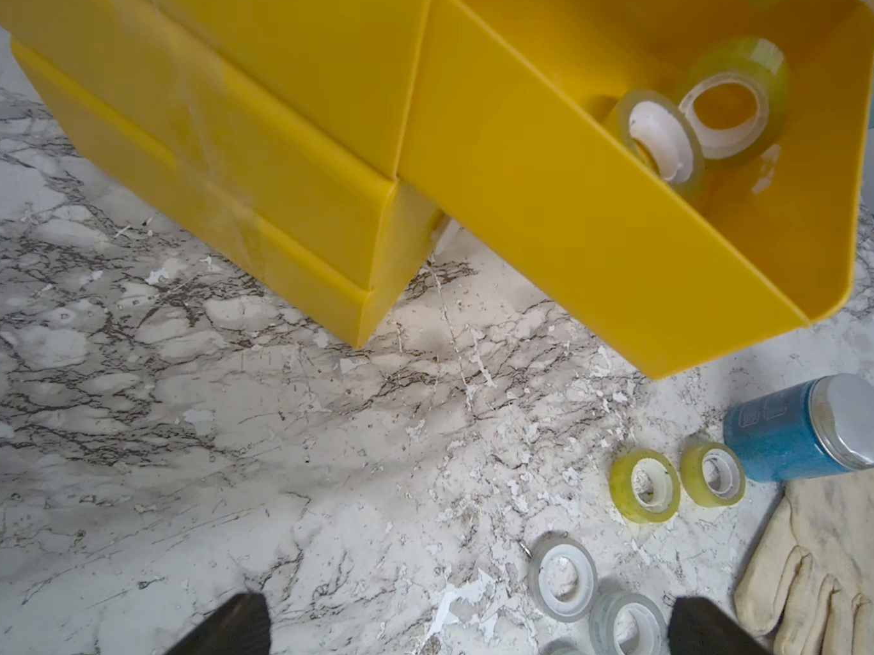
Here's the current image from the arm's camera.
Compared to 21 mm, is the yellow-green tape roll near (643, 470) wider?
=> yes
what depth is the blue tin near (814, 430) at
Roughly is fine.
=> 292 mm
